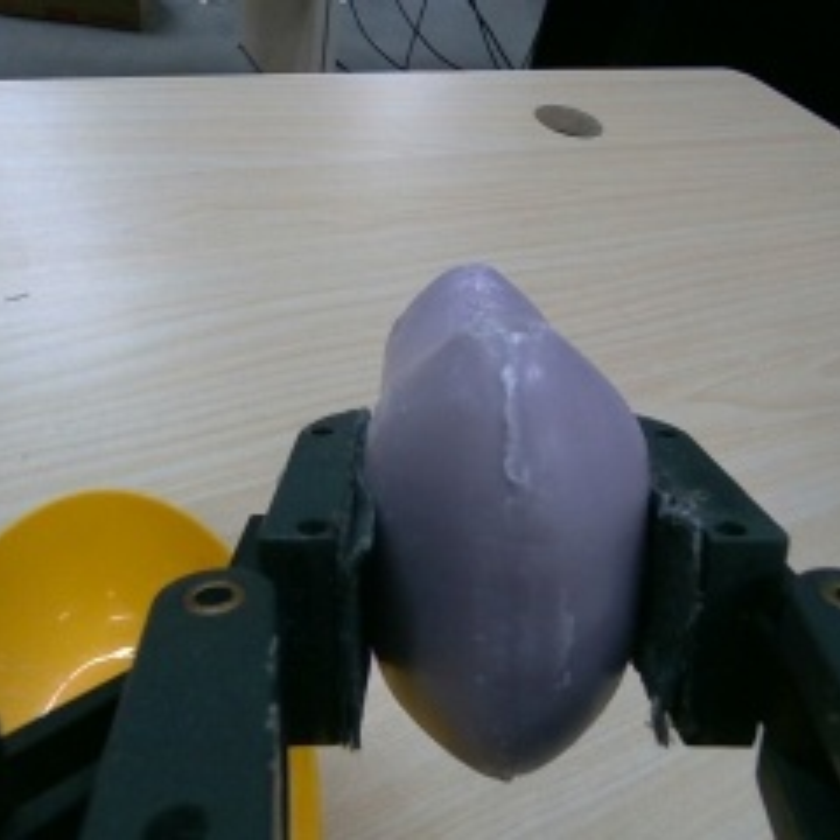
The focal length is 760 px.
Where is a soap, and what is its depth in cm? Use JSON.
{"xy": [505, 453], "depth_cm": 7.4}
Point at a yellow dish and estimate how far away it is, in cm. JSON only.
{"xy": [33, 628], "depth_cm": 17.4}
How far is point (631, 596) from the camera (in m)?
0.083
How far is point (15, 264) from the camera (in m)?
0.323
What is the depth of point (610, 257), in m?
0.414
